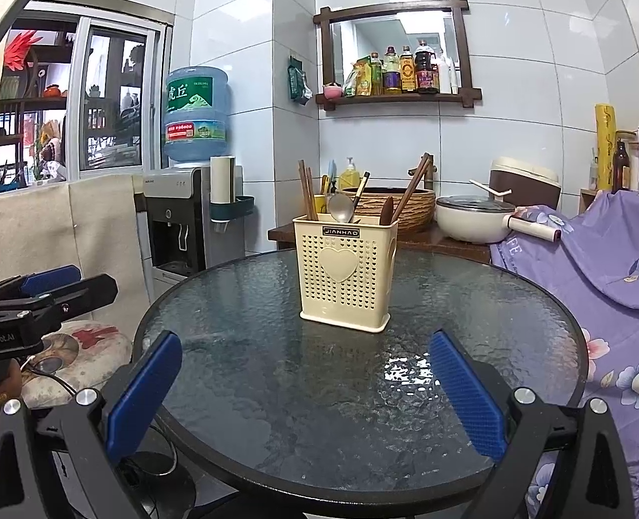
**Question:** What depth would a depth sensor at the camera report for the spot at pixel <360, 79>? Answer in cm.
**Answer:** The range from the camera to the spot at pixel <360, 79> is 121.0 centimetres.

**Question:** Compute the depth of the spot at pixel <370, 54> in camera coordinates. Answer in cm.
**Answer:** The camera sees the spot at pixel <370, 54> at a depth of 116.3 centimetres.

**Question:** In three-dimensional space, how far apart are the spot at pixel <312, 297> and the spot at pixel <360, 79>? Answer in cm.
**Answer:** The spot at pixel <312, 297> and the spot at pixel <360, 79> are 116.0 centimetres apart.

